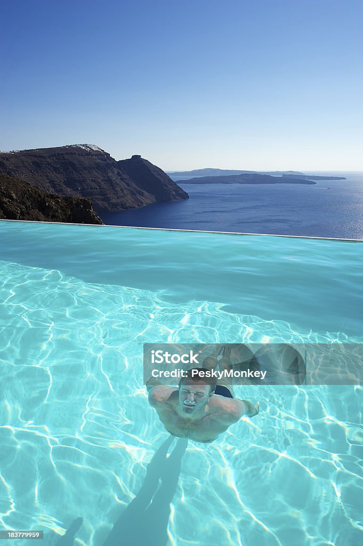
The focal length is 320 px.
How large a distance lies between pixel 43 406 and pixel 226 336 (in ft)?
7.93

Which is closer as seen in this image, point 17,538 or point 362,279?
point 17,538

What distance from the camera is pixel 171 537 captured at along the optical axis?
2158 mm

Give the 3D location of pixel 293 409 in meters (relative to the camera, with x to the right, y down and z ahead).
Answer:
(1.14, 1.39, 3.29)

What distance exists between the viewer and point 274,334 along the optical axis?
460cm

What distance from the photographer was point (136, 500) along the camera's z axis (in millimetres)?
2400

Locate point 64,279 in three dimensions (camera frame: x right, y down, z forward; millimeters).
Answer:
(-2355, 134, 6512)

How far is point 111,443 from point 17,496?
776 millimetres

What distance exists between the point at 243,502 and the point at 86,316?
3.39m

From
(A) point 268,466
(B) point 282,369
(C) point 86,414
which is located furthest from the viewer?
(B) point 282,369

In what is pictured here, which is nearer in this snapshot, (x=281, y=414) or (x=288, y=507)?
(x=288, y=507)

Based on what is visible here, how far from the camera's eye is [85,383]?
3627mm

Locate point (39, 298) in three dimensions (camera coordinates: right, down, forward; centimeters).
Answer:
(-247, 45, 563)

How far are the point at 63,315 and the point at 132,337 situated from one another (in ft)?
4.28

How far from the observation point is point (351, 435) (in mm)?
2932

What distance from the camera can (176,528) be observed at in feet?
7.25

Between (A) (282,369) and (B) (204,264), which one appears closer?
(A) (282,369)

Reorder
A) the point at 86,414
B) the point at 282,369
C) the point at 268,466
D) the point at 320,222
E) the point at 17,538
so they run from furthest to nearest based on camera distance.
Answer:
1. the point at 320,222
2. the point at 282,369
3. the point at 86,414
4. the point at 268,466
5. the point at 17,538

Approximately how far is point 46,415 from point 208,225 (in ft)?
216

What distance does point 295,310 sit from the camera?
527 centimetres

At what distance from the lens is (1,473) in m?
2.53

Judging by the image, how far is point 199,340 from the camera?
4.43 m

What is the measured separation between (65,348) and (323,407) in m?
3.12
